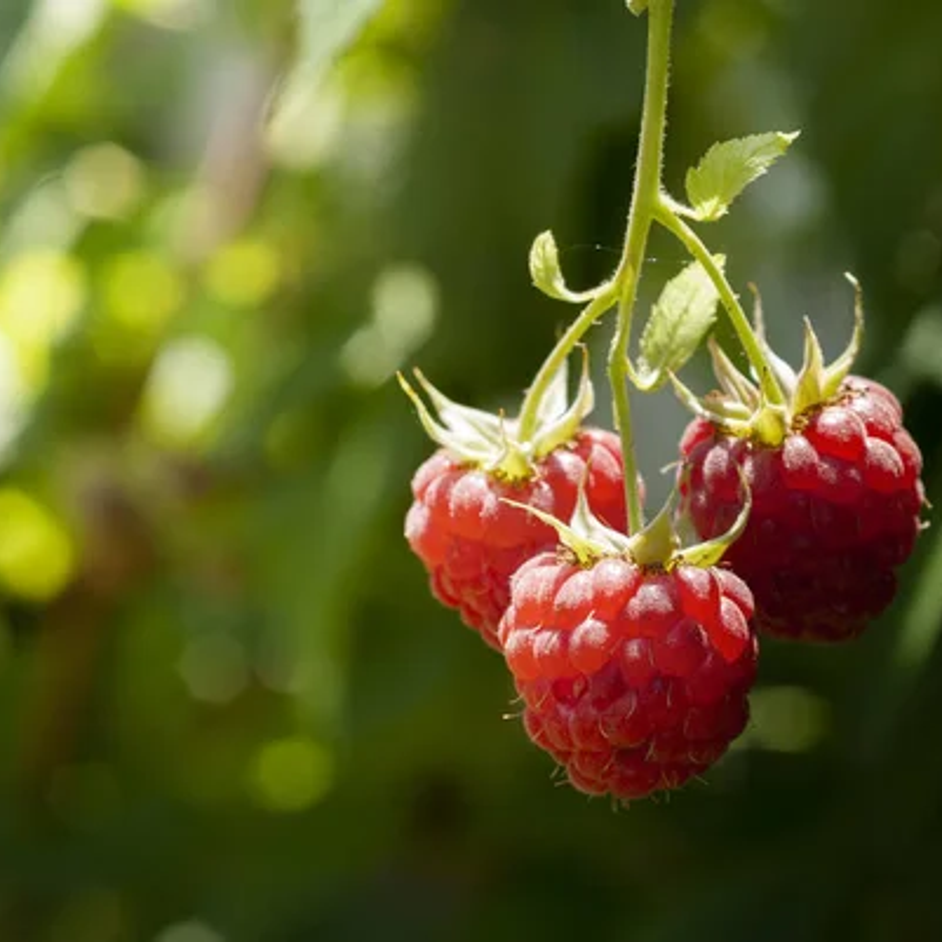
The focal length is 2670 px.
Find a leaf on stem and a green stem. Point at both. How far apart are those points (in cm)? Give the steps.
Leaf on stem: at (677, 325), depth ≈ 20.1 cm
Green stem: at (724, 299), depth ≈ 19.7 cm
Offset across the image ≈ 0.4 cm
Depth offset = 20.1 − 19.7 = 0.4 cm
Distance = √(offset across the image² + depth offset²) = √(0.4² + 0.4²) = 0.6 cm
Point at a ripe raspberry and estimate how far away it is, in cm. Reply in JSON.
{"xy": [804, 487], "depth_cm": 20.6}
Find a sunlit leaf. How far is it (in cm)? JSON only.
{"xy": [731, 170], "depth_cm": 19.6}
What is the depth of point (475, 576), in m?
0.215
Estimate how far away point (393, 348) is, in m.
0.355
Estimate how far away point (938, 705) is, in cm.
31.5
